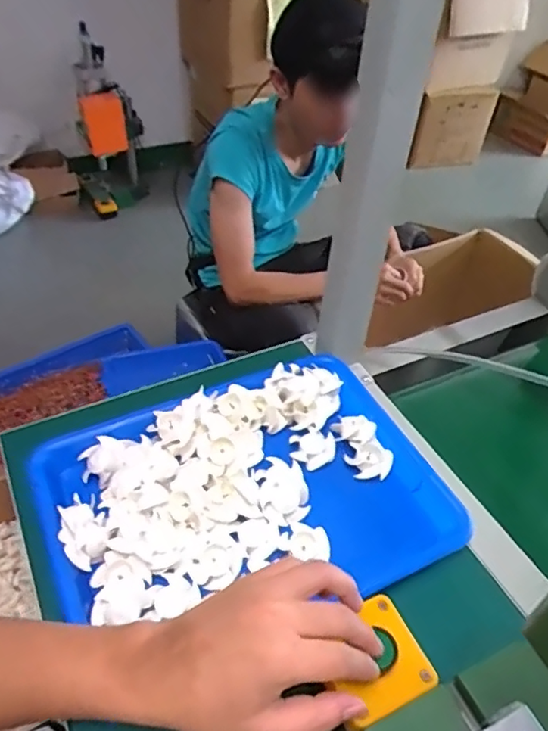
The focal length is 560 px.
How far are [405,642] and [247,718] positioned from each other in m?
0.129

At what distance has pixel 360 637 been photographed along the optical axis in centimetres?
35.0

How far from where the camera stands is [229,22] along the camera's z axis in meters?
2.042

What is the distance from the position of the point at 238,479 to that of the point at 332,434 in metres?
0.110

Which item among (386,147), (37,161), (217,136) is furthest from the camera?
(37,161)

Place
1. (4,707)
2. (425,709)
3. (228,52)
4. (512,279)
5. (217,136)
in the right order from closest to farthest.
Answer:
(4,707) → (425,709) → (217,136) → (512,279) → (228,52)

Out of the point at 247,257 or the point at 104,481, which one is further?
the point at 247,257

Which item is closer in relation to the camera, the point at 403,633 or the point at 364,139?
the point at 403,633

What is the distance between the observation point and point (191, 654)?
1.075 ft

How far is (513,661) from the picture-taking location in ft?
1.206

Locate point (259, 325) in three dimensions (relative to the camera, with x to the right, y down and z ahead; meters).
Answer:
(-0.034, -0.093, 1.285)

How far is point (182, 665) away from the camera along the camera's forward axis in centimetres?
32.3

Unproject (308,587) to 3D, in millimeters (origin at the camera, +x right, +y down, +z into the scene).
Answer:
(22, 140, 352)

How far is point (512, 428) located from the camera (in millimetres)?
871

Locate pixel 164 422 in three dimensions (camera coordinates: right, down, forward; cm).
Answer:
(-10.4, 5.4, 53.1)

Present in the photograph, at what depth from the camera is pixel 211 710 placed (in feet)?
1.032

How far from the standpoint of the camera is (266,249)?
136.4 centimetres

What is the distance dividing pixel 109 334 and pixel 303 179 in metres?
0.702

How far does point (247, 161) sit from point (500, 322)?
611mm

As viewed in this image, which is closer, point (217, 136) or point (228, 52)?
point (217, 136)

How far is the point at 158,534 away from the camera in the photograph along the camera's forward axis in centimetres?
44.5

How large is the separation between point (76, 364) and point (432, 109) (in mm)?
2066

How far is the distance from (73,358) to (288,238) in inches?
26.46
